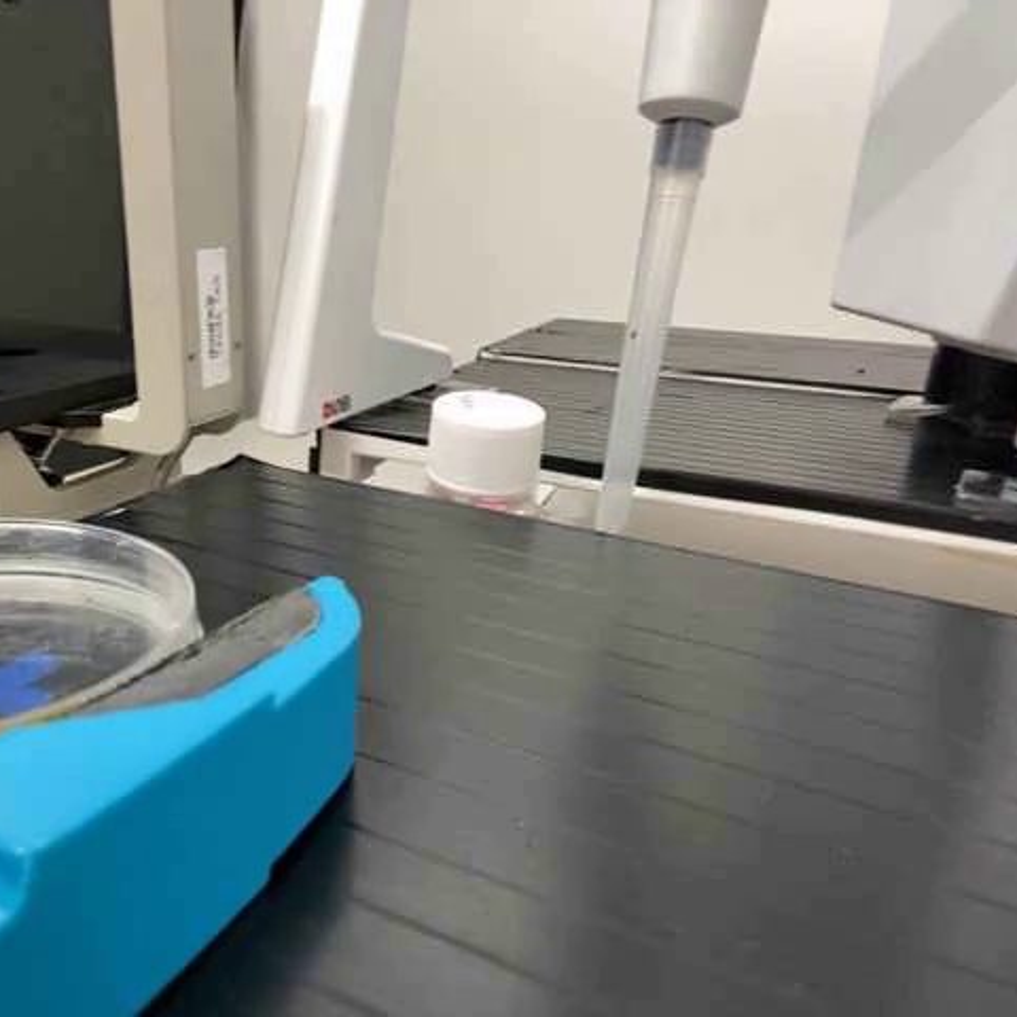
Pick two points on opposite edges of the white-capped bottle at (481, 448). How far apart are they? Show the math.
Physical size ≈ 3.6 cm
Opposite edges: (428, 443), (542, 455)
Apparent size = √((542 - 428)² + (455 - 443)²) = 115 px
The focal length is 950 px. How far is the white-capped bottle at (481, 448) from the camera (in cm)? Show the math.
Distance = focal length · physical size / apparent size = 950 · 3.6 / 115 = 29.7 cm
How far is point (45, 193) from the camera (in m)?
0.932
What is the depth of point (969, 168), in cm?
38.8
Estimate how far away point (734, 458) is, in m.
0.349
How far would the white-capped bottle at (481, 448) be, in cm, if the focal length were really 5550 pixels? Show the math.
Distance = focal length · physical size / apparent size = 5550 · 3.6 / 115 = 173.7 cm
